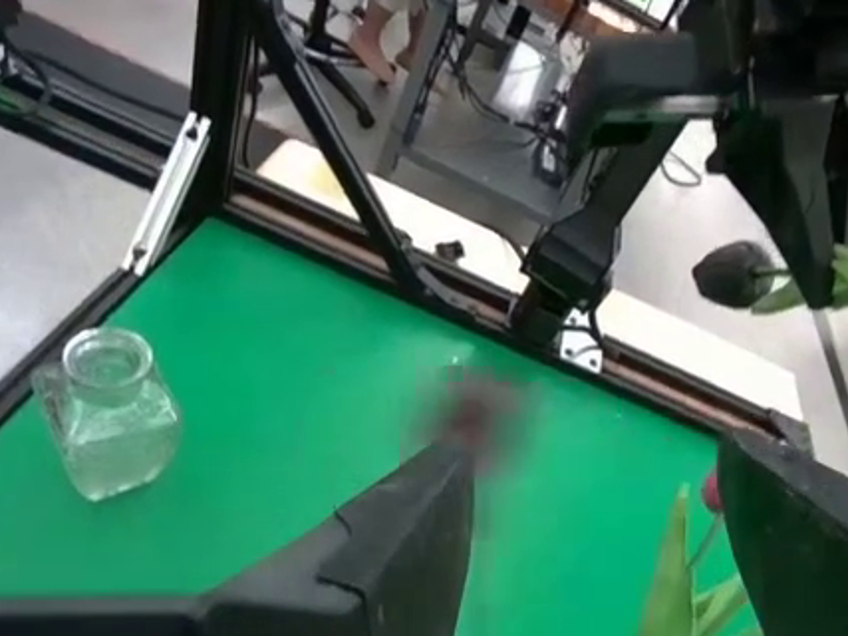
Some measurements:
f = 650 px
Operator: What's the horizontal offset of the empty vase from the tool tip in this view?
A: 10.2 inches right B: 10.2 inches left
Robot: B
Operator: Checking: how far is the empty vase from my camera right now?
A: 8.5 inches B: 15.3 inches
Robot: B
